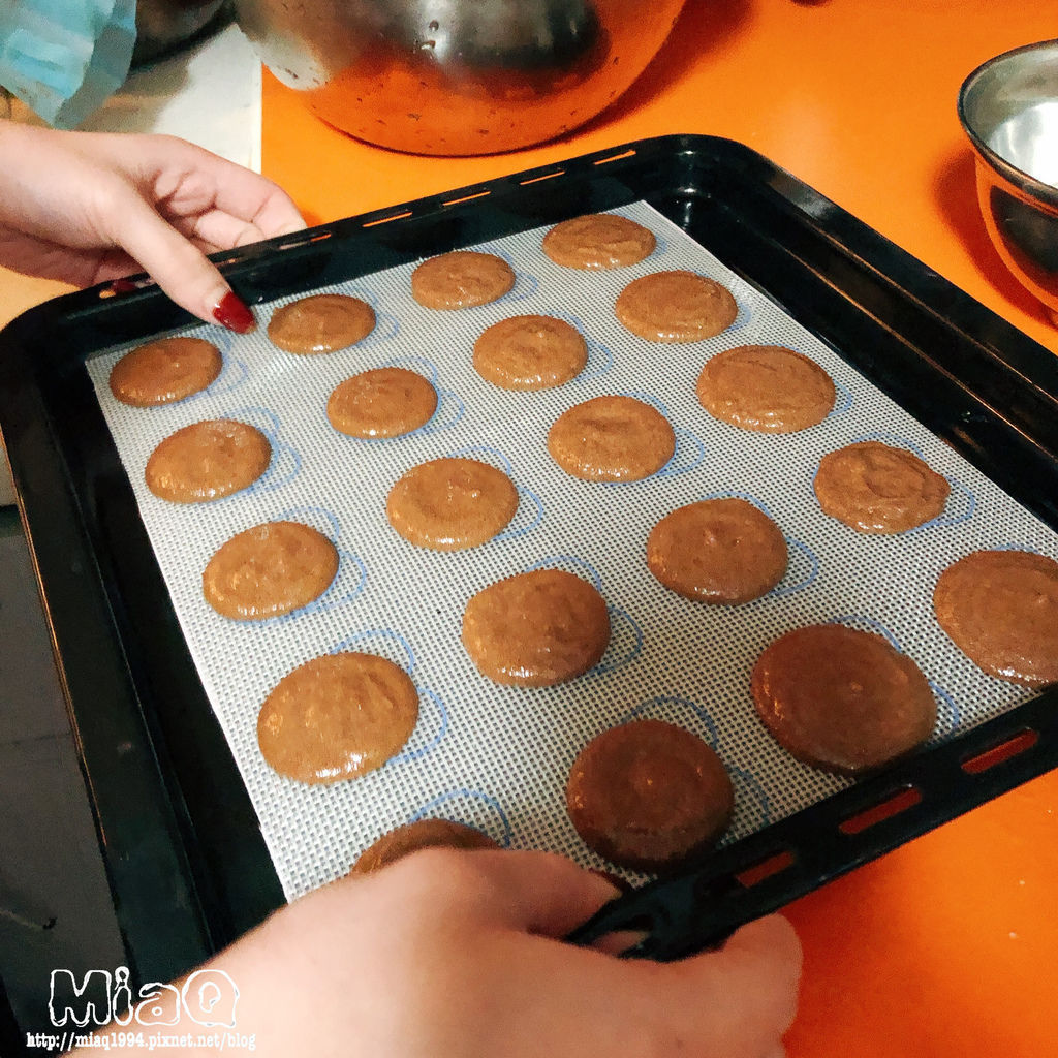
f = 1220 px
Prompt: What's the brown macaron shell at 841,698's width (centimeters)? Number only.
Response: 5

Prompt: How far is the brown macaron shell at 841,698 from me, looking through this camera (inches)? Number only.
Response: 12

